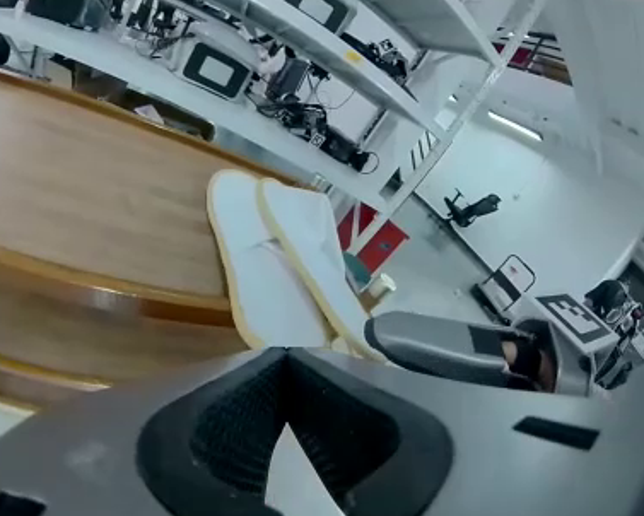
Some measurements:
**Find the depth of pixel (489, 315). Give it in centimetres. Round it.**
344 cm

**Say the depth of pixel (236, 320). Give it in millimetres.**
168 mm

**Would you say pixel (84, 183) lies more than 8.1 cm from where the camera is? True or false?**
true

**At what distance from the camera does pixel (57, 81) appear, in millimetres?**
474 mm

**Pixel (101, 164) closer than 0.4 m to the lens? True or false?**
true

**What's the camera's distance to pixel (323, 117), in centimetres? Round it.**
111 cm

